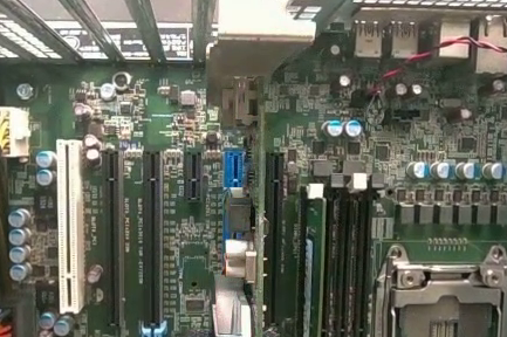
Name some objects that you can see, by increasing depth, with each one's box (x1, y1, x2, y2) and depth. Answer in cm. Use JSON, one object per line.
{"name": "white PCI slot", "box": [56, 140, 85, 314], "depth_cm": 22.5}
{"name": "black RAM slot", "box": [183, 151, 203, 201], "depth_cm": 22.8}
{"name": "black PCIe slot", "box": [263, 152, 285, 324], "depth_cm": 22.9}
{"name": "black PCIe slot", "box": [143, 151, 163, 325], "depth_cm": 23.5}
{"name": "black PCIe slot", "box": [102, 150, 124, 326], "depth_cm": 23.6}

